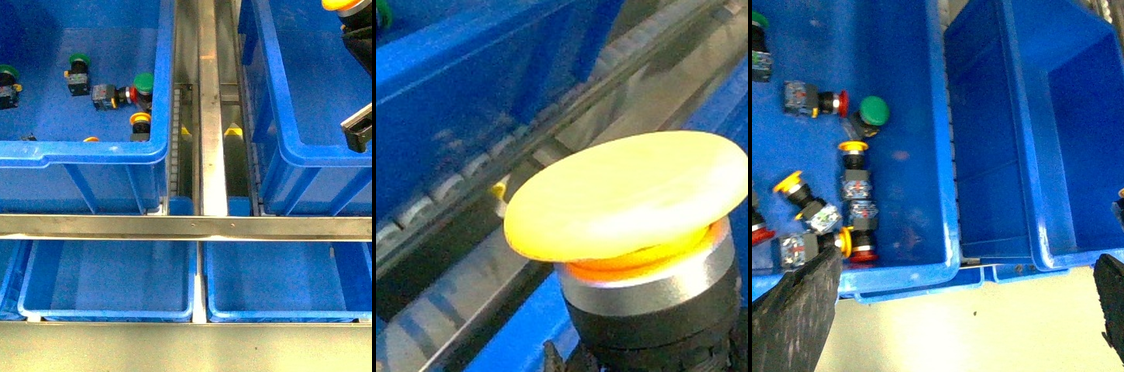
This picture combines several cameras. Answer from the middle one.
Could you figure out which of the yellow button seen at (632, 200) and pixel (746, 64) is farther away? Pixel (746, 64)
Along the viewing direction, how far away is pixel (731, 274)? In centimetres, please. ~7.7 centimetres
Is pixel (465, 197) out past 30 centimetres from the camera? Yes
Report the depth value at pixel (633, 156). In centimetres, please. ~8.9 centimetres
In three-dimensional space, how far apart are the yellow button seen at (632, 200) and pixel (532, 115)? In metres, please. ~0.437 metres
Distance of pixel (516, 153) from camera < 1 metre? Yes
